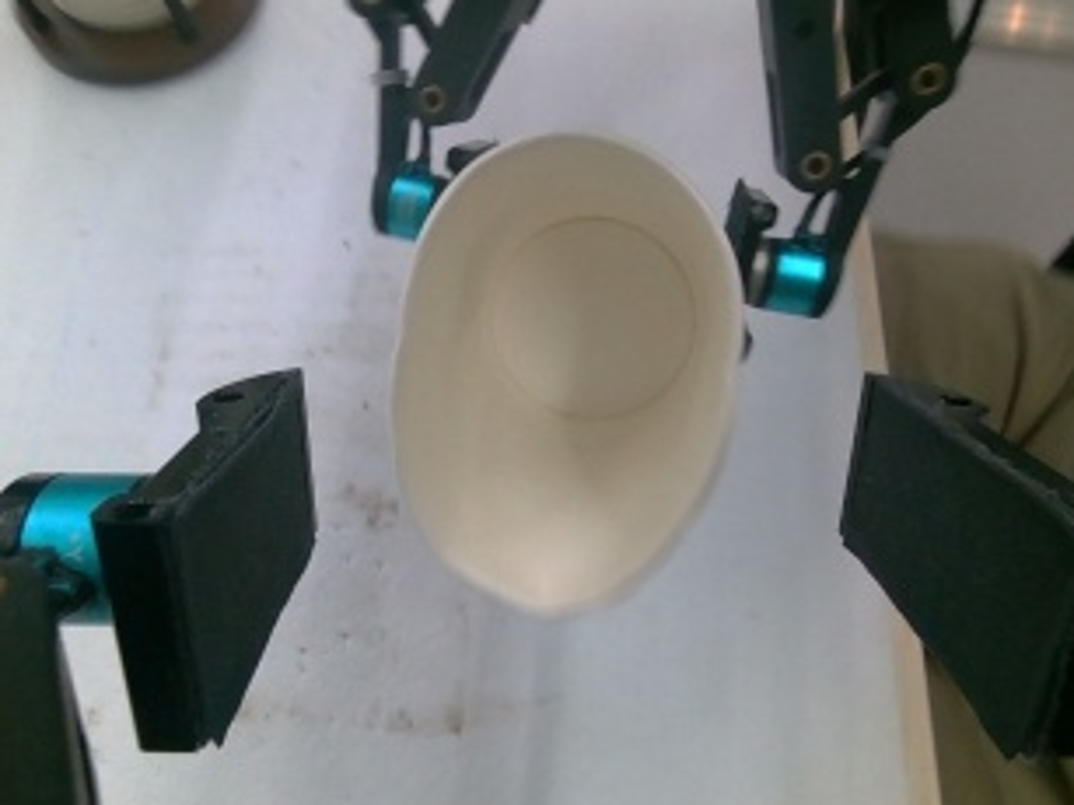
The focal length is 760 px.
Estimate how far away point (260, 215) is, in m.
0.30
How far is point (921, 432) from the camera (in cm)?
9.0
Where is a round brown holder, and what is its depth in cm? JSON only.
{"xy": [120, 57], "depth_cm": 31.9}
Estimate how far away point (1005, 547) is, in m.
0.08
